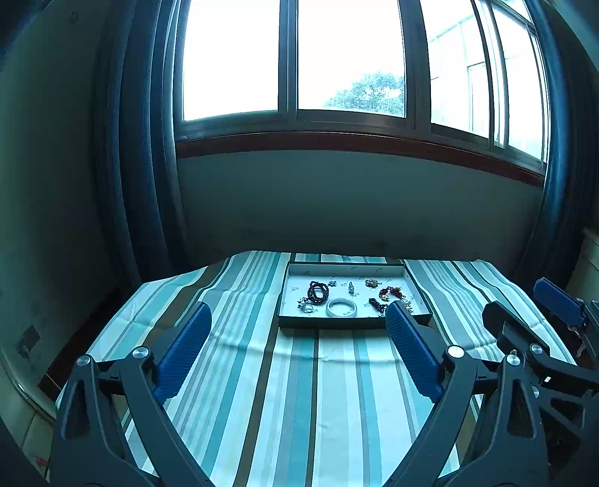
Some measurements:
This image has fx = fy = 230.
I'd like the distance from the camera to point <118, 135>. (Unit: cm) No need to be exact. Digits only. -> 53
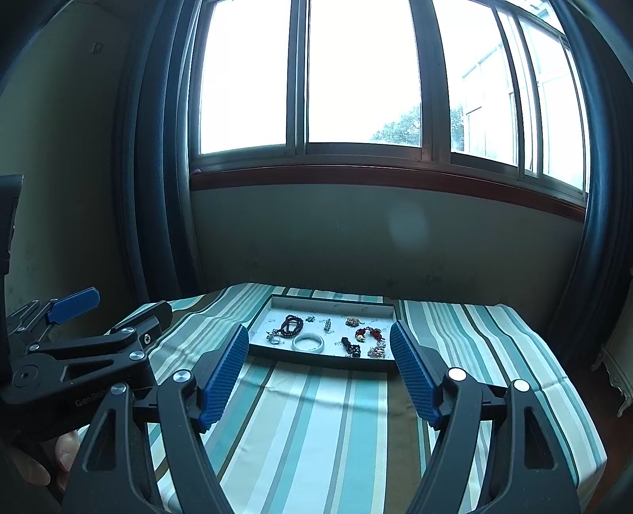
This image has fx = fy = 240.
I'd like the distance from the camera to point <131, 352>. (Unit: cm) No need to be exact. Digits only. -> 8
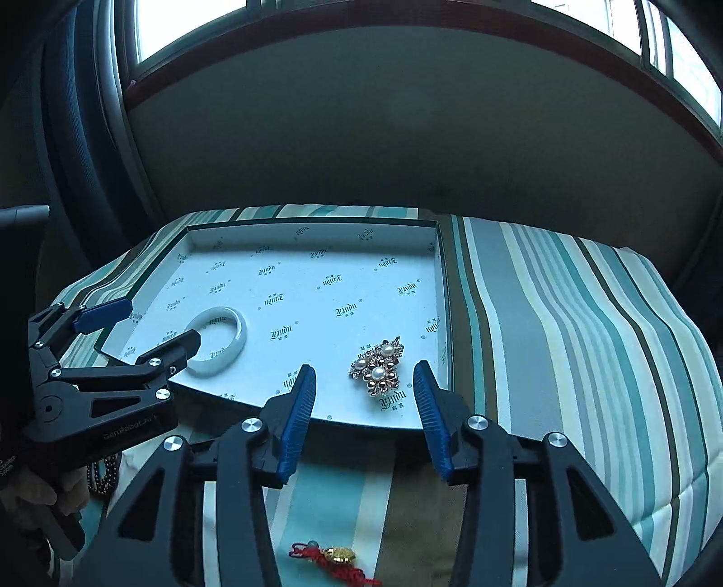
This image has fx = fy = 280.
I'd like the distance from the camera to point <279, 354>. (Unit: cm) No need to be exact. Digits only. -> 21
